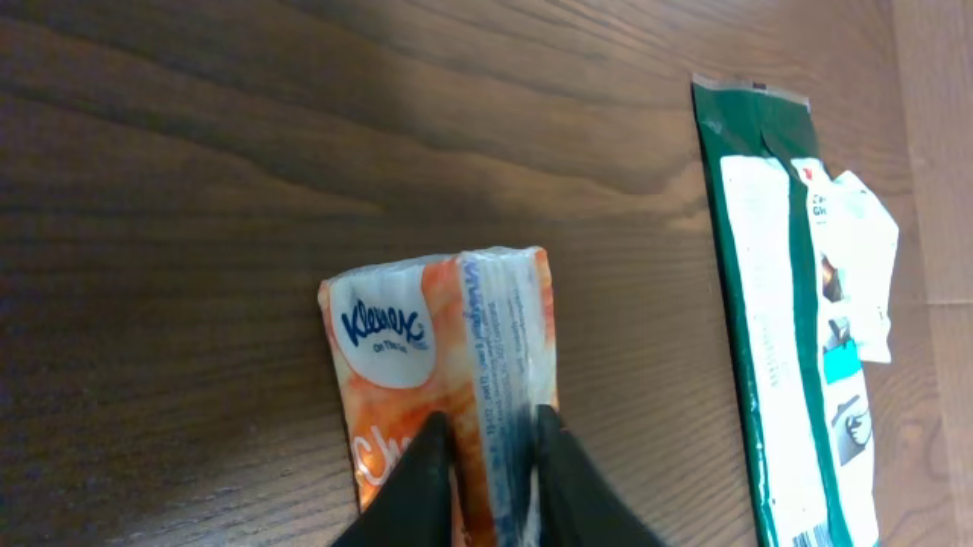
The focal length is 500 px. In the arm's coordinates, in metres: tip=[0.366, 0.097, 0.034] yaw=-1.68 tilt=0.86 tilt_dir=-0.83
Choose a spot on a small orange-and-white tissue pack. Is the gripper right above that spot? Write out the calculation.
Small orange-and-white tissue pack: at (437, 319)
Spot straight below the gripper: (480, 452)
Gap right in the picture ≈ -0.013 m
Gap up in the picture ≈ 0.025 m
Picture right, in the arm's axes = (cos(yaw), sin(yaw)) = (cos(-1.68), sin(-1.68)) = (-0.109, -0.994)
Picture up, in the arm's axes = (-sin(yaw), cos(yaw)) = (0.994, -0.109)
Move = gap right × picture right + gap up × picture up = -0.013 × (-0.109, -0.994) + 0.025 × (0.994, -0.109) = (0.026, 0.010) m
Target = tip + move = (0.366, 0.097) + (0.026, 0.010) = (0.392, 0.107) m
Distance to move = √(0.026² + 0.010²) = 0.028 m
Lined up (within 0.02 m)? 0.028 ≥ 0.02, so no
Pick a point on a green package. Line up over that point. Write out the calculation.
Green package: at (771, 189)
Spot straight below the gripper: (480, 452)
Gap right in the picture ≈ 0.215 m
Gap up in the picture ≈ 0.109 m
Picture right, in the arm's axes = (cos(yaw), sin(yaw)) = (cos(-1.68), sin(-1.68)) = (-0.109, -0.994)
Picture up, in the arm's axes = (-sin(yaw), cos(yaw)) = (0.994, -0.109)
Move = gap right × picture right + gap up × picture up = 0.215 × (-0.109, -0.994) + 0.109 × (0.994, -0.109) = (0.085, -0.226) m
Target = tip + move = (0.366, 0.097) + (0.085, -0.226) = (0.451, -0.129) m
Distance to move = √(0.085² + (-0.226)²) = 0.241 m
Lined up before moving (within 0.02 m)? 0.241 ≥ 0.02, so no
